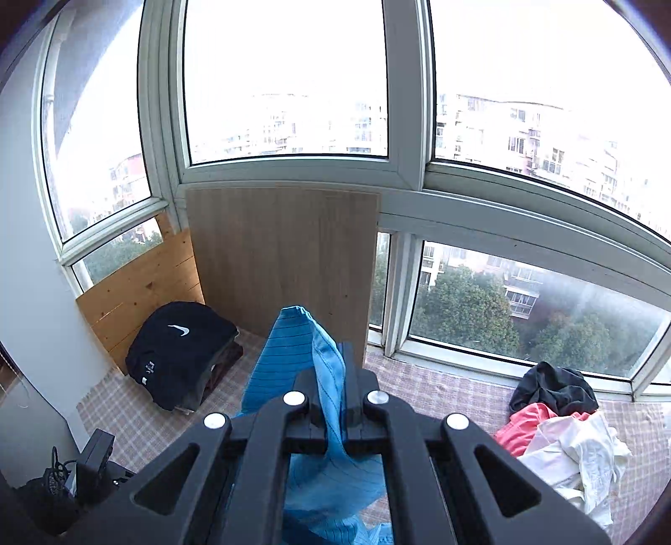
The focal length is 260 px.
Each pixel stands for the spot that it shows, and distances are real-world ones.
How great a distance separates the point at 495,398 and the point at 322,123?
75.5cm

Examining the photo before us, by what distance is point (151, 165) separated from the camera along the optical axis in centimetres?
60.7

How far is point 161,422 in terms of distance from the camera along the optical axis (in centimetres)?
48.5

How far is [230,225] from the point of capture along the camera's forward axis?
581mm

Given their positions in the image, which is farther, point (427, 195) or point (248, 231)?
point (248, 231)

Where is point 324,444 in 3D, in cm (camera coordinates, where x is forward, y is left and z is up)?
(6.8, 0.4, -5.1)

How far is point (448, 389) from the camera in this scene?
1.902 feet

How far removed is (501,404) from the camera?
19.93 inches

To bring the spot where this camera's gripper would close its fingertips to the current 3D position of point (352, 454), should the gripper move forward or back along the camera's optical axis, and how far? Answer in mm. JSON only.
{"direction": "back", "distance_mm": 61}

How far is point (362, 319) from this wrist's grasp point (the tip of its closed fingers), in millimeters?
414

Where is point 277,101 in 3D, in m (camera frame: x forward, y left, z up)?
(0.424, 0.120, 0.361)

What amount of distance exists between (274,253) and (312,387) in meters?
0.50

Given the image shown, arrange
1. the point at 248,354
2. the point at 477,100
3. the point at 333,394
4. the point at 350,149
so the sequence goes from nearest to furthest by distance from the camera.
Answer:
the point at 333,394, the point at 477,100, the point at 350,149, the point at 248,354

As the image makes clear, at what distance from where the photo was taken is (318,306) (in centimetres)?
57.2

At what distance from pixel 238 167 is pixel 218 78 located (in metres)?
0.26

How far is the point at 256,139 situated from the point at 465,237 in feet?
1.55

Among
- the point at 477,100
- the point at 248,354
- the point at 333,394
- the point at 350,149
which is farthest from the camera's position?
the point at 248,354

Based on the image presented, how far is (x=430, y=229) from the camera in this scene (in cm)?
41.0

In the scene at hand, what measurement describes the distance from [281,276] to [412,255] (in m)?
0.29

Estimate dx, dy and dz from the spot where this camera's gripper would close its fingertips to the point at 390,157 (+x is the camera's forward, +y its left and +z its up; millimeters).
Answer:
(247, -85, 231)

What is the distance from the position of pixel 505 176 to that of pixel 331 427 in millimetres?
444

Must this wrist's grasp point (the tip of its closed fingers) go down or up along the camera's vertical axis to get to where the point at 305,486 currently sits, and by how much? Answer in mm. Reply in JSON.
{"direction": "down", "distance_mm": 47}

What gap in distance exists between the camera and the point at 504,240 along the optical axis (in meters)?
0.36

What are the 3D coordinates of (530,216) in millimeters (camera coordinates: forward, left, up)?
(322, -314, 100)

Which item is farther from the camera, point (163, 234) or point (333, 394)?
point (163, 234)

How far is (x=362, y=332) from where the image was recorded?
0.55m
